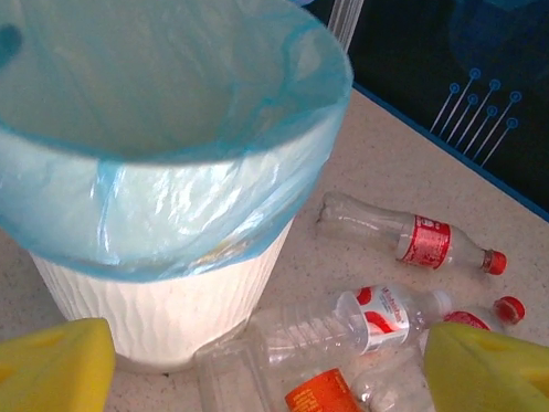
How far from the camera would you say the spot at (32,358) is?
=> About 7.1 cm.
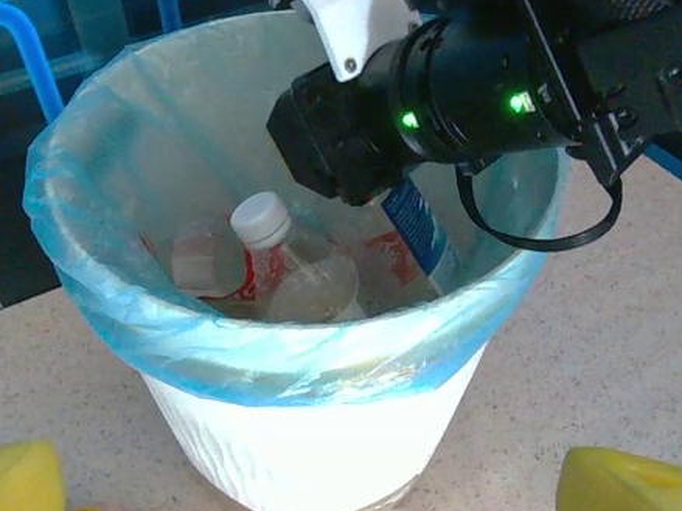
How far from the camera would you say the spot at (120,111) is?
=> About 34.4 cm.
